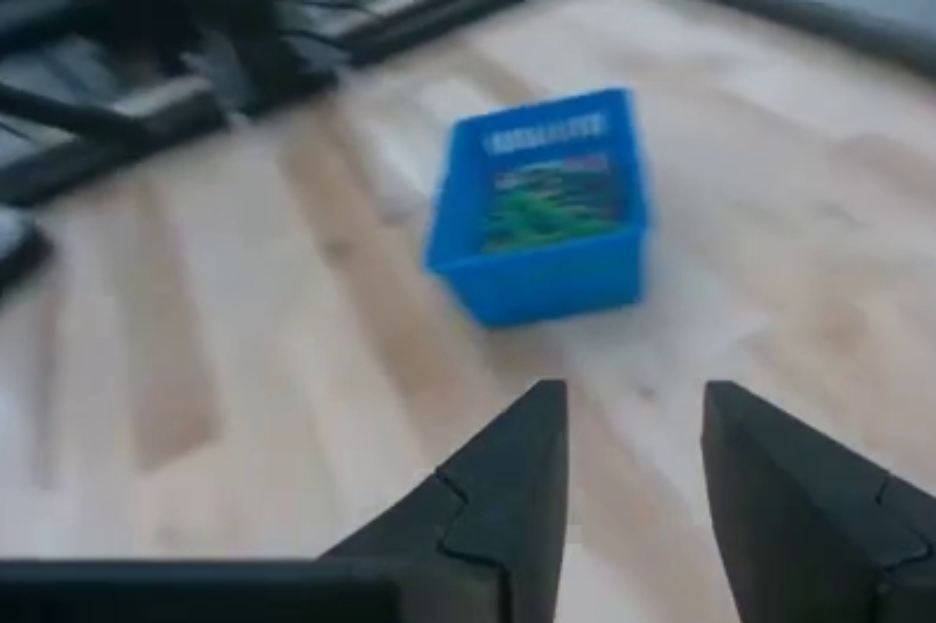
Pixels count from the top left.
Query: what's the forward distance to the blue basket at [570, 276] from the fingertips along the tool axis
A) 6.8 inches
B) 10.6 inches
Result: B)
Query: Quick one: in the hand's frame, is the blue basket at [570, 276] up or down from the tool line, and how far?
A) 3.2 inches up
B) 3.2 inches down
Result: B)
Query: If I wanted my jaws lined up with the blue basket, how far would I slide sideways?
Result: 0.3 inches to the left
